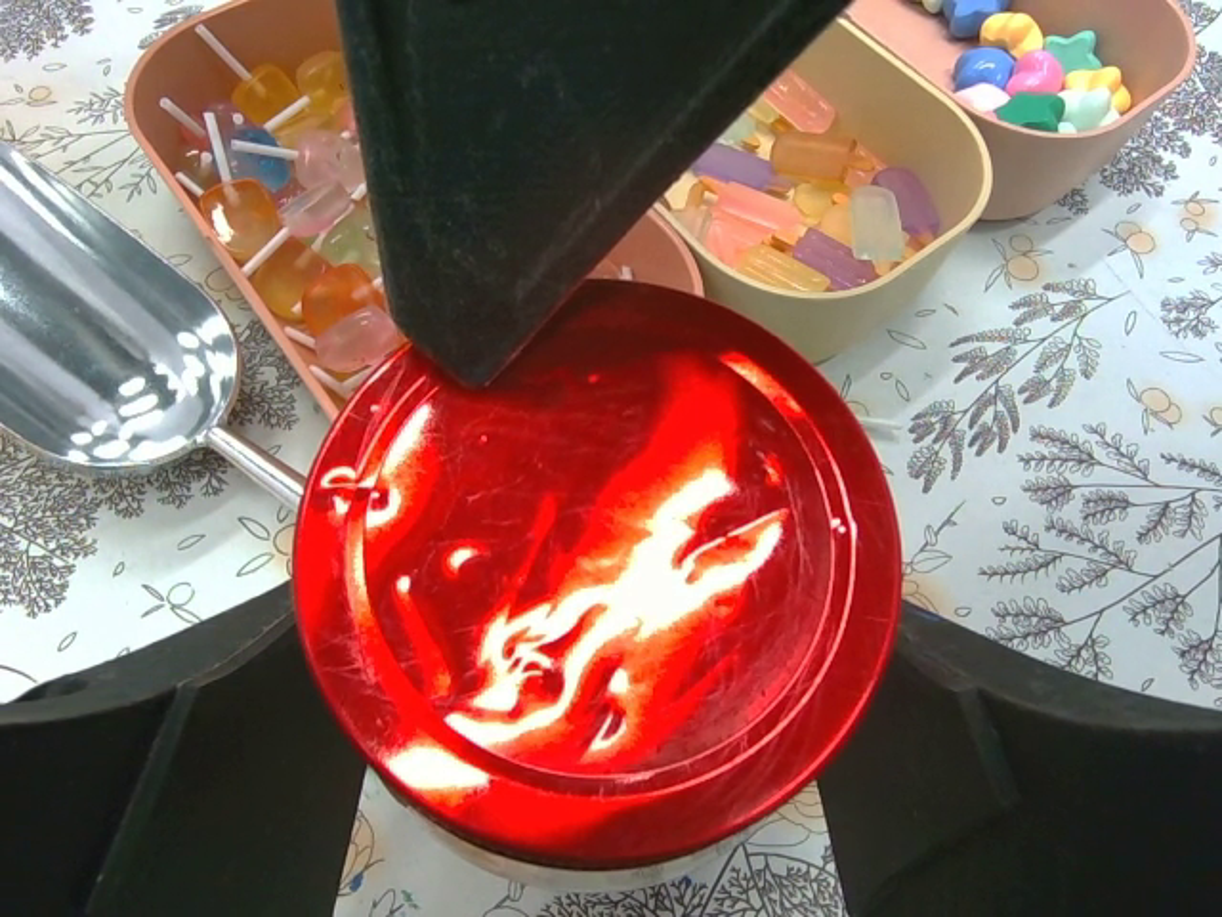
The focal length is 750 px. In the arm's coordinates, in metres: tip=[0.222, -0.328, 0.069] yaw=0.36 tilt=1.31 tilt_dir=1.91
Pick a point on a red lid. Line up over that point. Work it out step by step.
Red lid: pixel (596, 581)
Going straight down, the gripper lands at: (589, 556)
Offset right in the image ≈ -0.002 m
Offset up in the image ≈ -0.024 m
Image right, in the arm's axes = (cos(yaw), sin(yaw)) = (cos(0.36), sin(0.36)) = (0.936, 0.352)
Image up, in the arm's axes = (-sin(yaw), cos(yaw)) = (-0.352, 0.936)
Move = offset right × image right + offset up × image up = -0.002 × (0.936, 0.352) + (-0.024) × (-0.352, 0.936) = (0.007, -0.023) m
Goal = tip + move = (0.222, -0.328) + (0.007, -0.023) = (0.229, -0.351) m
Length of the move = √(0.007² + (-0.023)²) = 0.024 m
Lined up already (within 0.02 m)? 0.024 ≥ 0.02, so no
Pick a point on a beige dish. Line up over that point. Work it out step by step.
Beige dish: pixel (905, 123)
Going straight down, the gripper lands at: (589, 556)
Offset right in the image ≈ 0.102 m
Offset up in the image ≈ 0.154 m
Image right, in the arm's axes = (cos(yaw), sin(yaw)) = (cos(0.36), sin(0.36)) = (0.936, 0.352)
Image up, in the arm's axes = (-sin(yaw), cos(yaw)) = (-0.352, 0.936)
Move = offset right × image right + offset up × image up = 0.102 × (0.936, 0.352) + 0.154 × (-0.352, 0.936) = (0.041, 0.180) m
Goal = tip + move = (0.222, -0.328) + (0.041, 0.180) = (0.263, -0.148) m
Length of the move = √(0.041² + 0.180²) = 0.185 m
Lined up already (within 0.02 m)? 0.185 ≥ 0.02, so no
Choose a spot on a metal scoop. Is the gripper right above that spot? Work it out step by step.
Metal scoop: pixel (121, 362)
Going straight down, the gripper lands at: (589, 556)
Offset right in the image ≈ -0.128 m
Offset up in the image ≈ 0.065 m
Image right, in the arm's axes = (cos(yaw), sin(yaw)) = (cos(0.36), sin(0.36)) = (0.936, 0.352)
Image up, in the arm's axes = (-sin(yaw), cos(yaw)) = (-0.352, 0.936)
Move = offset right × image right + offset up × image up = -0.128 × (0.936, 0.352) + 0.065 × (-0.352, 0.936) = (-0.143, 0.016) m
Goal = tip + move = (0.222, -0.328) + (-0.143, 0.016) = (0.079, -0.312) m
Length of the move = √((-0.143)² + 0.016²) = 0.144 m
Lined up (within 0.02 m)? 0.144 ≥ 0.02, so no
